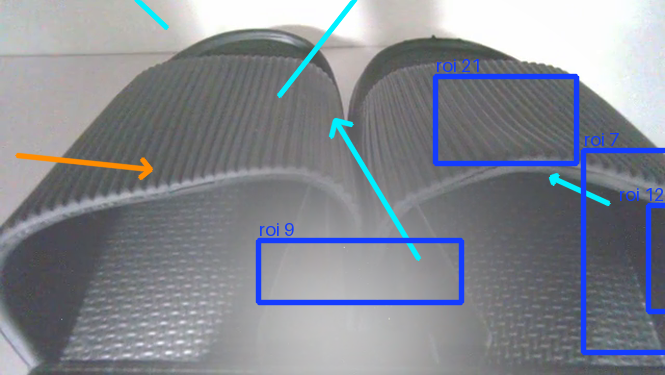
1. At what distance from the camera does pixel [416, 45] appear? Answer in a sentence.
The distance from the camera to pixel [416, 45] is 14.1 cm.
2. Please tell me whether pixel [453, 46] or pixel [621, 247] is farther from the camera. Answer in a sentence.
Comparing pixel [621, 247] and pixel [453, 46], the more distant object is pixel [453, 46].
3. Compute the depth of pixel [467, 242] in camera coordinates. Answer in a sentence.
From the lens, pixel [467, 242] is about 10.2 cm away.
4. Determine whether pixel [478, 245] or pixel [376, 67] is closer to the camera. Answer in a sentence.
Comparing how far pixel [478, 245] and pixel [376, 67] are from the camera, the nearer is pixel [478, 245].
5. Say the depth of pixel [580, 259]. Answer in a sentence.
The distance between the lens and pixel [580, 259] is 9.9 cm.
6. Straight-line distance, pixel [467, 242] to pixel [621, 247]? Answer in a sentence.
The real-world distance between pixel [467, 242] and pixel [621, 247] is approximately 4.7 cm.
